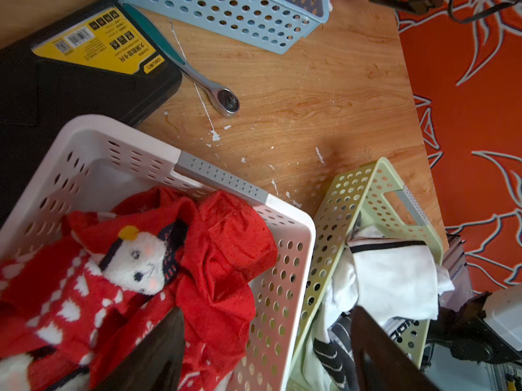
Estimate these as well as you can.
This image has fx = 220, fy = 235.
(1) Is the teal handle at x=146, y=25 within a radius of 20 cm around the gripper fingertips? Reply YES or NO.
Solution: NO.
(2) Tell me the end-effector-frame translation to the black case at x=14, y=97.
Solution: 18.5 cm left; 7.3 cm up; 11.3 cm forward.
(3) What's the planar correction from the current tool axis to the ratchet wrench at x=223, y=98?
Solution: 5.0 cm left; 6.2 cm up.
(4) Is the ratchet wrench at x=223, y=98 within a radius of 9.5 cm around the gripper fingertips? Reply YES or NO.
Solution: NO.
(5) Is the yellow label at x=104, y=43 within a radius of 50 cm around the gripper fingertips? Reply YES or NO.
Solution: YES.
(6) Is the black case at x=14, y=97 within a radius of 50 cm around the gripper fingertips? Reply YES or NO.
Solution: YES.
